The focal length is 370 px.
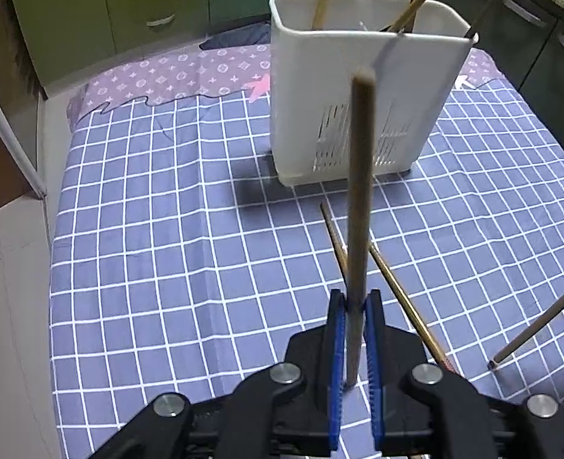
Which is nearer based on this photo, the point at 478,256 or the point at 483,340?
the point at 483,340

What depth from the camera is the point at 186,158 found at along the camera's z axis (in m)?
0.350

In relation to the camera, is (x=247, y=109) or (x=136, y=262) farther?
(x=247, y=109)

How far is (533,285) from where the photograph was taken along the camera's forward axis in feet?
0.931

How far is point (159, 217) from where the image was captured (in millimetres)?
316

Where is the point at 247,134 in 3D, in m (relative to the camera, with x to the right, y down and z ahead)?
(-0.037, -0.096, 0.369)

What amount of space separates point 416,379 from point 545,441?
0.033 meters

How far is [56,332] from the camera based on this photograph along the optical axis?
0.844ft

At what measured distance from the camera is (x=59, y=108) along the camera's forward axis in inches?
56.75

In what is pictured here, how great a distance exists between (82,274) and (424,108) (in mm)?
318

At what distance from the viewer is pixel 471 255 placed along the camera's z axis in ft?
0.985

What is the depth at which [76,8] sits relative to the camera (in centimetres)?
118.9

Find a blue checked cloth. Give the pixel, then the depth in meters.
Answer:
[176,249], 0.301 meters

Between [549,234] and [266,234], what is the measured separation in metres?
0.289

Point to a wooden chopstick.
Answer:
(359,200)

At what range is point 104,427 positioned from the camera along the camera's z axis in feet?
0.733

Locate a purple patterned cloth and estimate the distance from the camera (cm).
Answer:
(164, 73), 42.2 cm

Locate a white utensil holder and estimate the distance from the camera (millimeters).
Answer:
[417,86], 244 millimeters

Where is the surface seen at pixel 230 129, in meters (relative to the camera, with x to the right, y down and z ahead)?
(-0.055, -0.101, 0.371)

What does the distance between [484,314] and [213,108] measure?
1.116 feet
